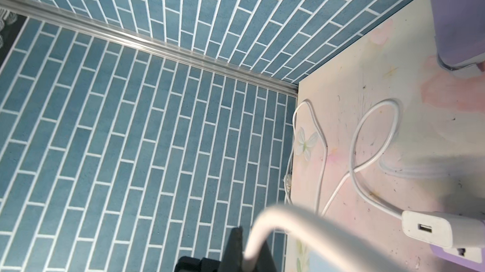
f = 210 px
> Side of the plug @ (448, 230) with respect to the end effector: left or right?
That's right.
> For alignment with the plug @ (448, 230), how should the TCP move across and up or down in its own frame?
Go 19.8 cm right and 9.4 cm down.
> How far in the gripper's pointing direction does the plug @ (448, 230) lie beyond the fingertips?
About 7.3 cm.
